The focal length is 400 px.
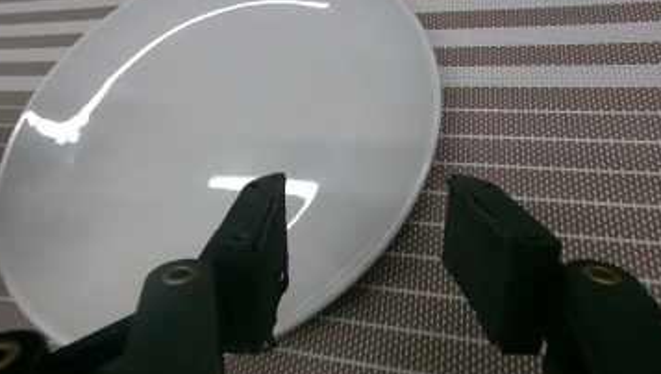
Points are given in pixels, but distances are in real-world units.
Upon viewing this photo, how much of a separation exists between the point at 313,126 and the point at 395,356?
0.323ft

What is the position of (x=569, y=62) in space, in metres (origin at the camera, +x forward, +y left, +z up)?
(0.165, -0.100, 0.052)

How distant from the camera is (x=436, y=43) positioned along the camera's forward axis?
7.31 inches

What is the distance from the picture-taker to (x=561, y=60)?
16.6cm

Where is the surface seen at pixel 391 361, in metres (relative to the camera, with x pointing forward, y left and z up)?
(0.135, -0.020, -0.058)

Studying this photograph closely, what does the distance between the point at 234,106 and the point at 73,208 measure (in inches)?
3.37

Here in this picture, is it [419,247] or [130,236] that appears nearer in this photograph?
[419,247]

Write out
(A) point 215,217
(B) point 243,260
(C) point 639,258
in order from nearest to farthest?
(B) point 243,260 < (C) point 639,258 < (A) point 215,217

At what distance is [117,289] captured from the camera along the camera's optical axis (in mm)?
151

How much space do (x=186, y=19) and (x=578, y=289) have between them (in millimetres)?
224

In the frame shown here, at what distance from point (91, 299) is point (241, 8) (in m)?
0.160

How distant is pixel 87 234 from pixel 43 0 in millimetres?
207

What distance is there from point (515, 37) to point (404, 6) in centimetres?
5.2

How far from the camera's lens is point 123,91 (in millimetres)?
209

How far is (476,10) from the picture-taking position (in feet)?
0.617

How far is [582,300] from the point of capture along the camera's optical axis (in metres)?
0.061

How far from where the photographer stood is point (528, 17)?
179 mm

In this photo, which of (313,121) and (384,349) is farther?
(313,121)

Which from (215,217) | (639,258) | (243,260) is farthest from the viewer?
(215,217)

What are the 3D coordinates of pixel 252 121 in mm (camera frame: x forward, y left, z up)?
(187, 36, 31)

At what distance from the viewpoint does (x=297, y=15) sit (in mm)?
206

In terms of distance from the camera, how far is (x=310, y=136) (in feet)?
0.581

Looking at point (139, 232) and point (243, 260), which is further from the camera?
point (139, 232)
